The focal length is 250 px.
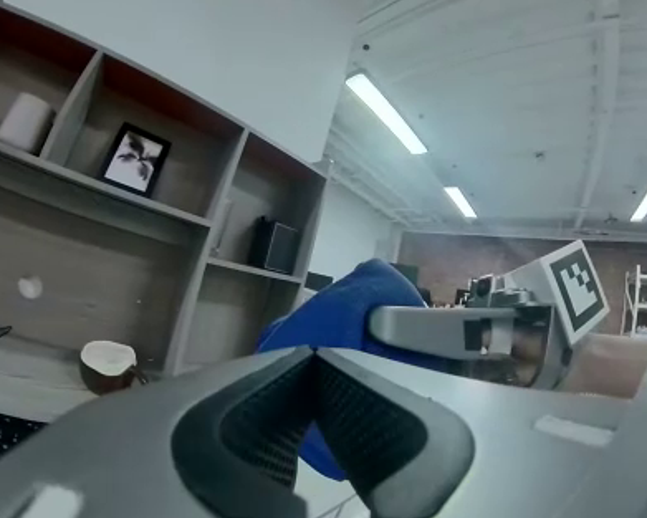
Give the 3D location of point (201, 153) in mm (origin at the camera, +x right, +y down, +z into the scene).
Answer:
(-288, -245, 511)

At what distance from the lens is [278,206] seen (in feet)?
2.28

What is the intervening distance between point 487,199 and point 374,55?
127.04 inches

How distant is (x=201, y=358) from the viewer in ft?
1.92

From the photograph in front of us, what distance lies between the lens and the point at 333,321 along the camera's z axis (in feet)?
0.57

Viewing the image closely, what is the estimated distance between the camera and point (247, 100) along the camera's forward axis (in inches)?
23.37

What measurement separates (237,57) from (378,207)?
491.7cm

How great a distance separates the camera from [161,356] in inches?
19.06

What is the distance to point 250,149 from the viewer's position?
541 millimetres

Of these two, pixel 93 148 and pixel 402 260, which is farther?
pixel 402 260

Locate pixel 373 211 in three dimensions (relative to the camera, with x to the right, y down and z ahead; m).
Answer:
(1.104, -1.049, 5.375)

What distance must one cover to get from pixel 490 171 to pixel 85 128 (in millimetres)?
4042

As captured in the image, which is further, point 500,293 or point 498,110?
point 498,110

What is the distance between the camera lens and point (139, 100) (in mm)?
378

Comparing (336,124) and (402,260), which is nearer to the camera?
(336,124)

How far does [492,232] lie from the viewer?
15.076 ft

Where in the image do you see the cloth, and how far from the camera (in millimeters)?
(336, 313), 175 millimeters

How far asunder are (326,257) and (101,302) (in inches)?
164.17
